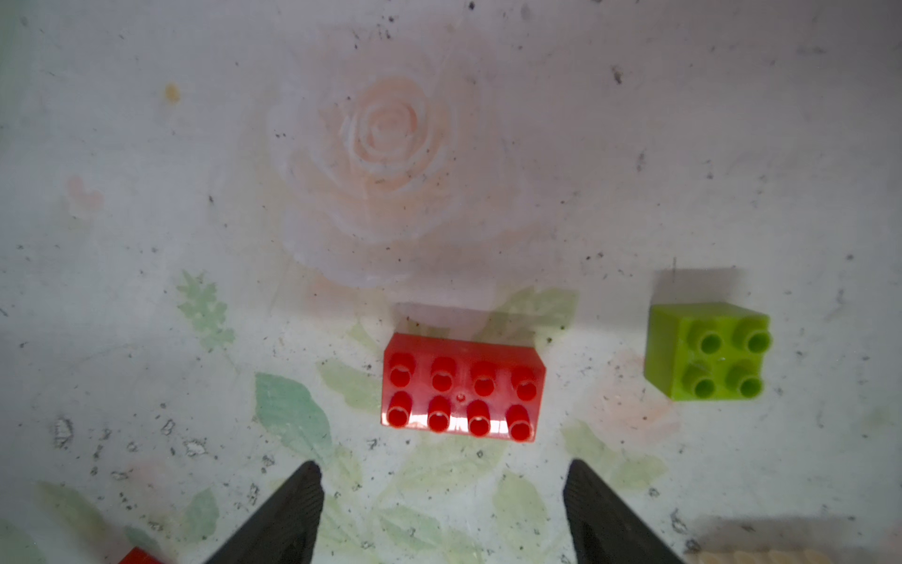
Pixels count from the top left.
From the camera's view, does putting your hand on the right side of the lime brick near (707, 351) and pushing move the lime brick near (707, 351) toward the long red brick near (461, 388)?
yes
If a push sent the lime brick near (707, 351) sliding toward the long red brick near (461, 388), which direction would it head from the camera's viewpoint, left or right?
left
